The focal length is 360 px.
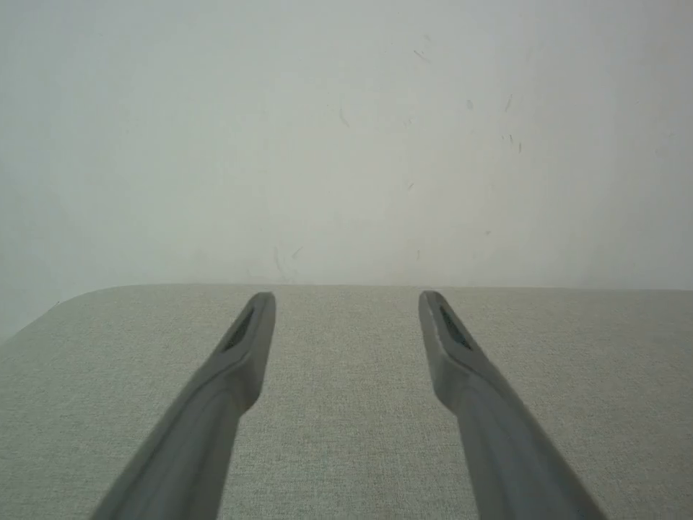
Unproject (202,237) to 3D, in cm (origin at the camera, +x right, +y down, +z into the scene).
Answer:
(-25.5, -4.1, 64.0)

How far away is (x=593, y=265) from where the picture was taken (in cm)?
67.4

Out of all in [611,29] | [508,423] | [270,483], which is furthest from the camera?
[611,29]

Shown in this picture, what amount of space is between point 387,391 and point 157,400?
0.190 m

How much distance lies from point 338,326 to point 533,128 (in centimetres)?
46.6

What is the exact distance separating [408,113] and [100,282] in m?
0.633

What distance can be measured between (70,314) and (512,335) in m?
0.532

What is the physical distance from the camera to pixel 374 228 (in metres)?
0.638

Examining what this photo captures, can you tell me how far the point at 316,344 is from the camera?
36.7cm

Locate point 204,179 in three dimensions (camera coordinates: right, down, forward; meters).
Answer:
(-0.237, -0.135, 0.600)

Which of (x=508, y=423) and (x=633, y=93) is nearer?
(x=508, y=423)

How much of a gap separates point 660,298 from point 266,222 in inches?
24.18

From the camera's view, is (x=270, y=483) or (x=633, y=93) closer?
(x=270, y=483)

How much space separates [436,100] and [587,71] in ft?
0.812

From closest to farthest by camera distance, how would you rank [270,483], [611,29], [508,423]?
[508,423] < [270,483] < [611,29]

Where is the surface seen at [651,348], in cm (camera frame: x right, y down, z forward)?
(32.0, 9.3, 35.5)

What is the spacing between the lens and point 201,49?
522 mm

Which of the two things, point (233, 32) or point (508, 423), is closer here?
point (508, 423)

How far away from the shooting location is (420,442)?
0.258m

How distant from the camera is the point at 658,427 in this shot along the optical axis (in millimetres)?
264

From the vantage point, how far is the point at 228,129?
568mm

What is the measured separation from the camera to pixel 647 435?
0.846 feet

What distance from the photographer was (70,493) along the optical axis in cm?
23.1
